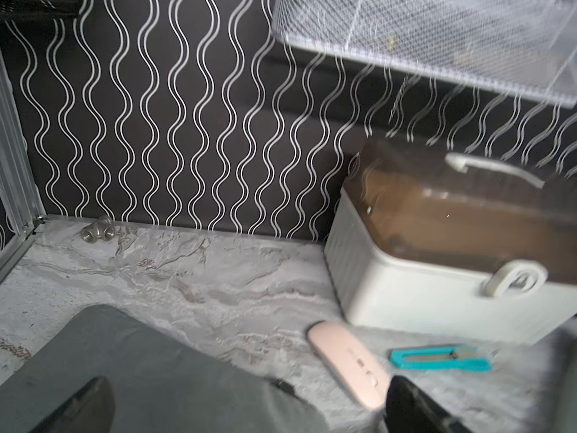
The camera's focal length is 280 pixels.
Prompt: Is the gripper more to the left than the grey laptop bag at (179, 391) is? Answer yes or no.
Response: no

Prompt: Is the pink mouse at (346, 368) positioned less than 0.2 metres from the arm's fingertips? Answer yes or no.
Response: no

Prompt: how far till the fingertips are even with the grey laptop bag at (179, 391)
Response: The along-axis distance from the fingertips to the grey laptop bag at (179, 391) works out to 12.2 centimetres.

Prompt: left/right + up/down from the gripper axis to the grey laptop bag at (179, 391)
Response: To center the grey laptop bag at (179, 391) on the tool axis, the gripper moves 7.1 centimetres to the left and 15.9 centimetres down.

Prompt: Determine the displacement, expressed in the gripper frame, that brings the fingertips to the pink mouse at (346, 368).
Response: In the end effector's own frame, reaching the pink mouse at (346, 368) takes a move of 11.8 centimetres to the right, 20.8 centimetres down and 18.8 centimetres forward.

